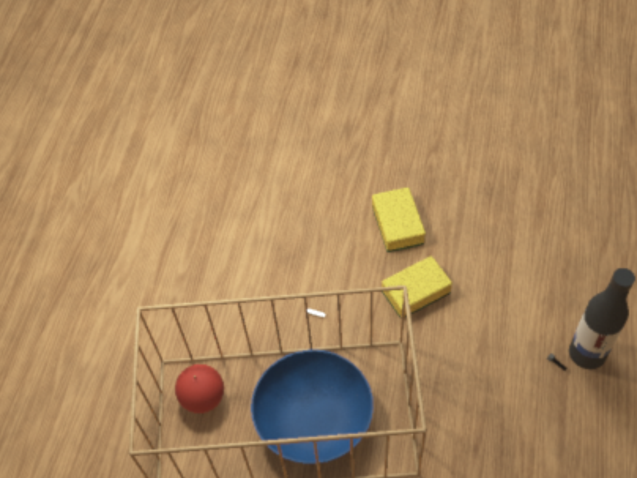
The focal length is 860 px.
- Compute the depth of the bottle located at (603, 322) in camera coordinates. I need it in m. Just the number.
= 1.24
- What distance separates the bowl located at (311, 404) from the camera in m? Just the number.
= 1.34
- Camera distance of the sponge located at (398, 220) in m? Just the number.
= 1.50
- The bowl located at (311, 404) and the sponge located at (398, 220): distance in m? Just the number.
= 0.36
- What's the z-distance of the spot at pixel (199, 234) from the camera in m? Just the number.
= 1.55
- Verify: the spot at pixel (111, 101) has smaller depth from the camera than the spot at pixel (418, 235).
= No.
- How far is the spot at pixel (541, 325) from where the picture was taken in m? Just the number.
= 1.41
